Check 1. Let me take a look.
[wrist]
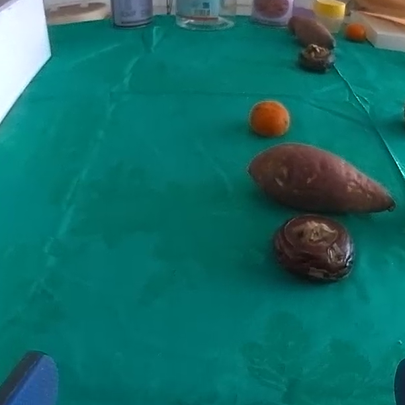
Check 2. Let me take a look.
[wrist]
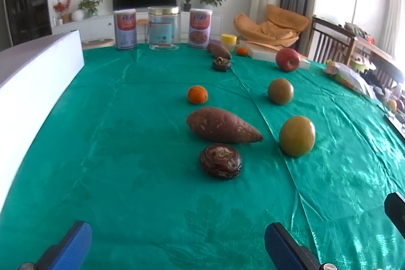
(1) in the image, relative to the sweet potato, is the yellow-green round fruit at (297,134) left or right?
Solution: right
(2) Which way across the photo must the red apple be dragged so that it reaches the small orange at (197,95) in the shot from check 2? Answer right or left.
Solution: left
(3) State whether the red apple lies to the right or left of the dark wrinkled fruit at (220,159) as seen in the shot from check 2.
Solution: right
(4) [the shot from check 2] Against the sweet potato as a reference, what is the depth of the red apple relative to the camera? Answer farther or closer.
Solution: farther
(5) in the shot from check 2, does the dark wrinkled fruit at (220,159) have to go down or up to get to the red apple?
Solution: up
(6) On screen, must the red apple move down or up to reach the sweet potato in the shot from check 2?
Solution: down
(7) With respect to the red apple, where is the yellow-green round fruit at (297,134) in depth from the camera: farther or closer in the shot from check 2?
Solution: closer
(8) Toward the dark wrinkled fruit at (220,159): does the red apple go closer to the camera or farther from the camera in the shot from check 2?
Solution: closer
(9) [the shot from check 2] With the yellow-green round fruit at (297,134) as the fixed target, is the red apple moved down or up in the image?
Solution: down
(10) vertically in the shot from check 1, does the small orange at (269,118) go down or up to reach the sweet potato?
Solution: down
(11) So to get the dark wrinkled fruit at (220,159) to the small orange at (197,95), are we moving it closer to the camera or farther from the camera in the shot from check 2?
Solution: farther
